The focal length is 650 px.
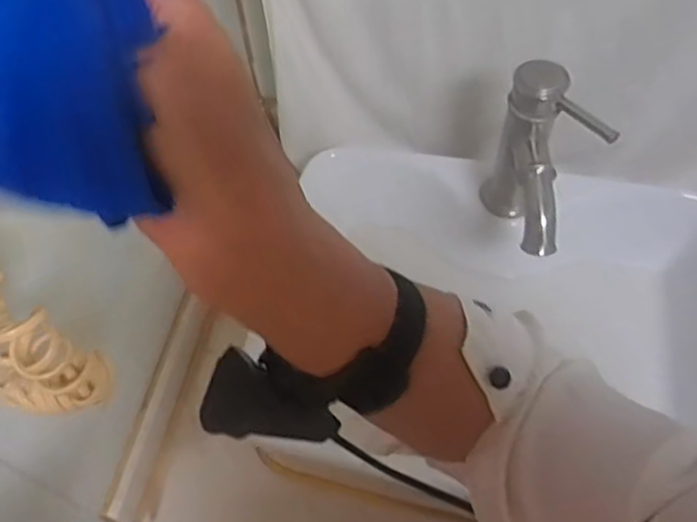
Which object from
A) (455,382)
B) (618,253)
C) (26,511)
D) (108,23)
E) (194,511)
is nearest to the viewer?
(108,23)

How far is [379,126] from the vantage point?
870 mm

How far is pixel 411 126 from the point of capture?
0.853m

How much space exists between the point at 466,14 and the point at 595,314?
37.8 cm

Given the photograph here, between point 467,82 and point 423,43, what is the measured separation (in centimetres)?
7.3

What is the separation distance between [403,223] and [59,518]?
48.7 centimetres

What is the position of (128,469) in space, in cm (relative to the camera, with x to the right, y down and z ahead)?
(-23.0, 21.6, 67.0)

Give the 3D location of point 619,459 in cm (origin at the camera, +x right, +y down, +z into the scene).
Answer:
(11.4, 8.3, 29.3)

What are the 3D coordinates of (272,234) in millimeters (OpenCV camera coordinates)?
(-28, -10, 229)

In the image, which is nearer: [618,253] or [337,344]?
[337,344]

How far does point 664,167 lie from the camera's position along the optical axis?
81.8cm

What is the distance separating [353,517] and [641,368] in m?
0.366

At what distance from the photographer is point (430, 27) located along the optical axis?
0.718 meters

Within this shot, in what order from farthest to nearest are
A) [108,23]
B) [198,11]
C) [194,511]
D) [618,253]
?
1. [618,253]
2. [194,511]
3. [198,11]
4. [108,23]

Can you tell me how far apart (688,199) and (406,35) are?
34.3 cm

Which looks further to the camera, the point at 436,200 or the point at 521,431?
the point at 436,200

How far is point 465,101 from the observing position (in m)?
0.794

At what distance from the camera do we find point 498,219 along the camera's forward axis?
29.25 inches

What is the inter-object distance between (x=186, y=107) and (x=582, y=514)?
0.238 metres

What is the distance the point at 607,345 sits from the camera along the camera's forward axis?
2.589 feet

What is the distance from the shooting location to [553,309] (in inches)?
32.01

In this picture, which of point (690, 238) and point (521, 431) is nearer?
point (521, 431)

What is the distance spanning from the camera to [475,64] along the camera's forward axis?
74.4cm
